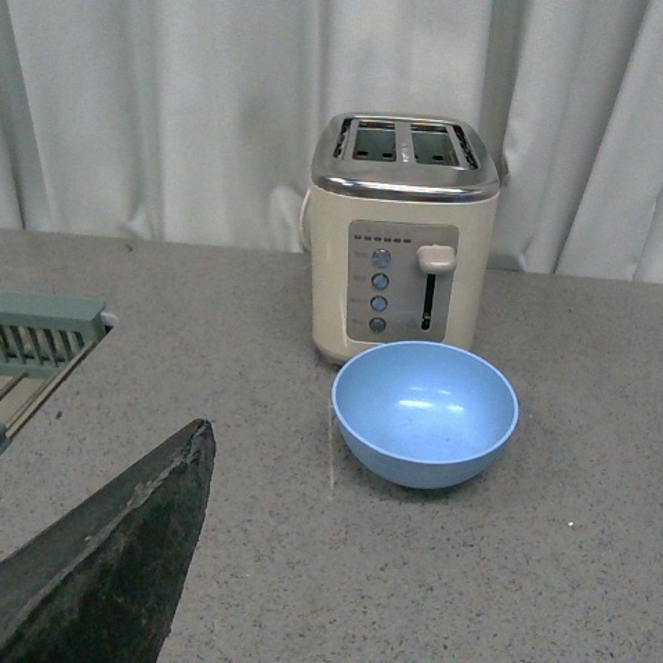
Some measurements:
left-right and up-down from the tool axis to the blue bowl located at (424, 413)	2.2 cm to the right, 21.7 cm down
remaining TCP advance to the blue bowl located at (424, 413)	28.9 cm
